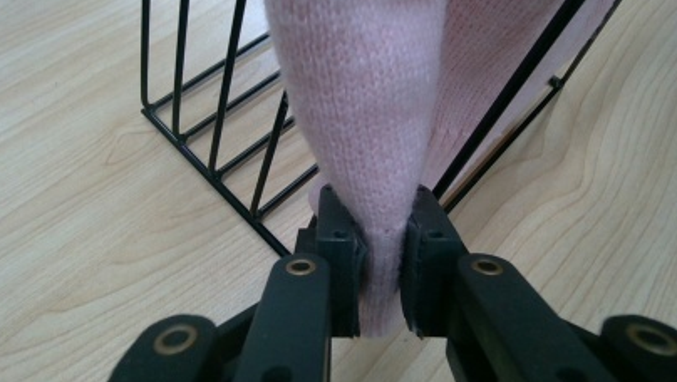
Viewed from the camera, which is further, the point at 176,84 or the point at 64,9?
the point at 64,9

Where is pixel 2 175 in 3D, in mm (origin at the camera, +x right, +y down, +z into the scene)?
(-172, -8, 183)

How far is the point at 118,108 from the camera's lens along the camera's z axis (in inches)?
8.09

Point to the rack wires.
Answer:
(223, 114)

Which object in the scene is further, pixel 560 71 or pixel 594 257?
pixel 560 71

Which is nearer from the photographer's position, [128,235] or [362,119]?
[362,119]

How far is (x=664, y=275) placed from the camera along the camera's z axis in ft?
0.55

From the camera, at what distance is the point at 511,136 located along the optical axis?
20.2cm

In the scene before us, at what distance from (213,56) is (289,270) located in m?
0.20

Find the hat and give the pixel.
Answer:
(366, 89)

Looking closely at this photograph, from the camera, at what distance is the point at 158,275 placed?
0.530 feet

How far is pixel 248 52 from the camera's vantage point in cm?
22.8

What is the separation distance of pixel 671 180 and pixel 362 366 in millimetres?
188

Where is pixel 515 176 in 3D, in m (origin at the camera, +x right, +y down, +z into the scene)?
(0.092, -0.007, 0.190)

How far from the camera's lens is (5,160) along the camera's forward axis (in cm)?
18.7

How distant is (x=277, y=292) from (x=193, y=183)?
137 millimetres

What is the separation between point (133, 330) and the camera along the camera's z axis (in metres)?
0.15

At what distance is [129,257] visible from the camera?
16.5cm

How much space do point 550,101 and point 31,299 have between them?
0.28m
